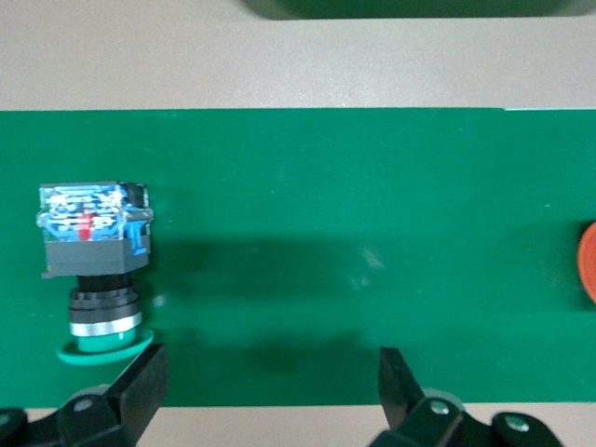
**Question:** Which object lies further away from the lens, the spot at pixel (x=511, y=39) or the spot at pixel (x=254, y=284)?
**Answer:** spot at pixel (x=511, y=39)

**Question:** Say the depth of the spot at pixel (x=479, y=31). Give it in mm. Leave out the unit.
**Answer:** 231

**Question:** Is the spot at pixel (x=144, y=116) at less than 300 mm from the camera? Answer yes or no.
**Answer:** Yes.

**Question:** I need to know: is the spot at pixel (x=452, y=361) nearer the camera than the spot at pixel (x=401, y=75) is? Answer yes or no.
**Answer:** Yes.

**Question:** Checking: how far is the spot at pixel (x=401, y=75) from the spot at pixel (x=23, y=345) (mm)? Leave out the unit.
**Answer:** 265

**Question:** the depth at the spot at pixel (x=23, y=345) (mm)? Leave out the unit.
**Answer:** 180

